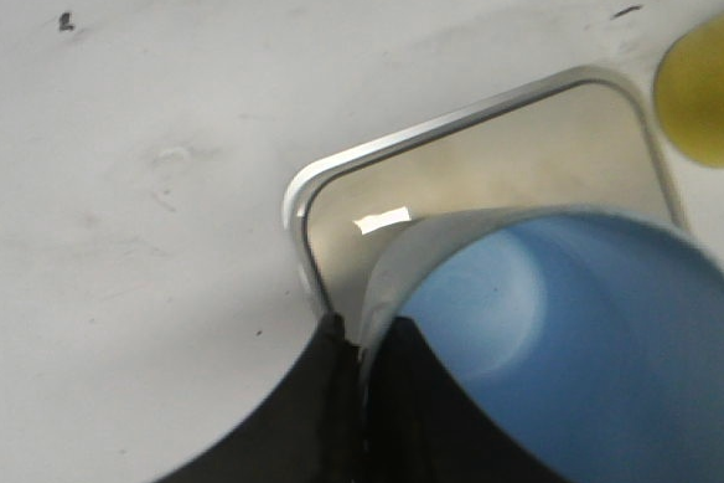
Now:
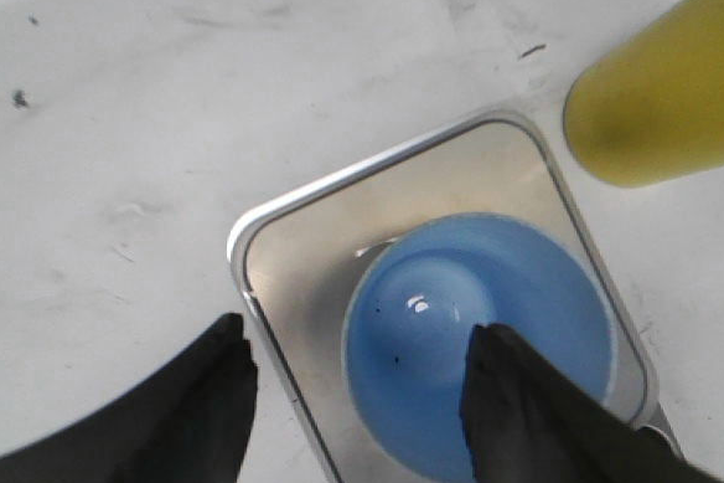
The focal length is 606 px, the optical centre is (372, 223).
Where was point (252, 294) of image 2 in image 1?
[310, 255]
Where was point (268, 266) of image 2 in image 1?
[330, 225]
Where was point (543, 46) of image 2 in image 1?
[639, 7]
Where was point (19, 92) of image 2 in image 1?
[66, 15]
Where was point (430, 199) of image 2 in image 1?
[516, 164]
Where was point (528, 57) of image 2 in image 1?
[622, 18]
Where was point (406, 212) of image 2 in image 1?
[487, 177]
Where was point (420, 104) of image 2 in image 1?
[500, 62]
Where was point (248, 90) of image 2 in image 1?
[313, 31]
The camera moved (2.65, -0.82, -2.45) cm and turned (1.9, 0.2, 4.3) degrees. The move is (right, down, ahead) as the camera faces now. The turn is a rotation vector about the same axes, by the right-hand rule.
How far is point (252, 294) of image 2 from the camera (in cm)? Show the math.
In image 1: (310, 255)
Lens distortion: small
With the camera's turn undone = (310, 255) rotated by (-1.9, -0.2, -4.3) degrees = (311, 280)
Disparity in x = 311 - 252 = 59 px
Pixels from centre = 311 - 372 = -61 px
Depth = (focal length · move right - pixels from centre · move ahead) / disparity = (606 · 2.65 - (-61) · (-2.45)) / 59 = (1605.9 - 149.45) / 59 = 1456.45 / 59 = 24.7 cm
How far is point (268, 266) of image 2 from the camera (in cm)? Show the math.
In image 1: (330, 225)
Lens distortion: small
With the camera's turn undone = (330, 225) rotated by (-1.9, -0.2, -4.3) degrees = (329, 248)
Disparity in x = 329 - 268 = 61 px
Pixels from centre = 329 - 372 = -43 px
Depth = (focal length · move right - pixels from centre · move ahead) / disparity = (606 · 2.65 - (-43) · (-2.45)) / 61 = (1605.9 - 105.35) / 61 = 1500.55 / 61 = 24.6 cm
